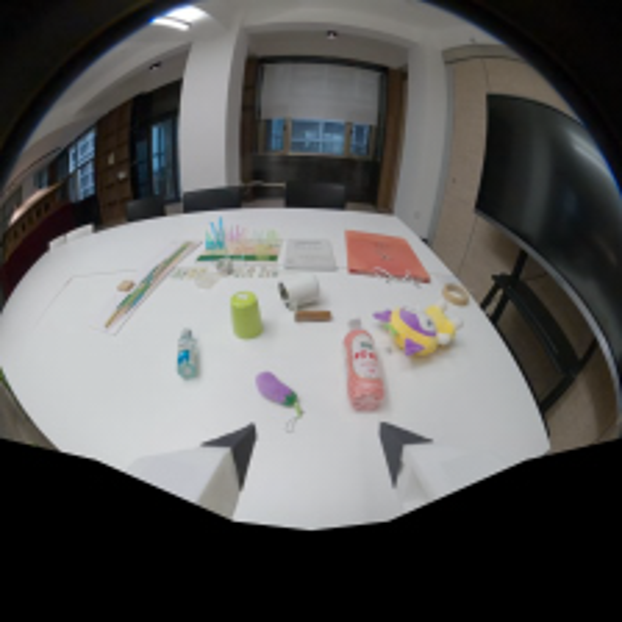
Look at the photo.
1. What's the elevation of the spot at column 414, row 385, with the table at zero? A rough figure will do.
0 cm
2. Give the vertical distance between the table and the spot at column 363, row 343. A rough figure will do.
6 cm
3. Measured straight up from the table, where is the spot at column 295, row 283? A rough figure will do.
7 cm
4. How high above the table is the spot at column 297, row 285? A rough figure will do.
7 cm
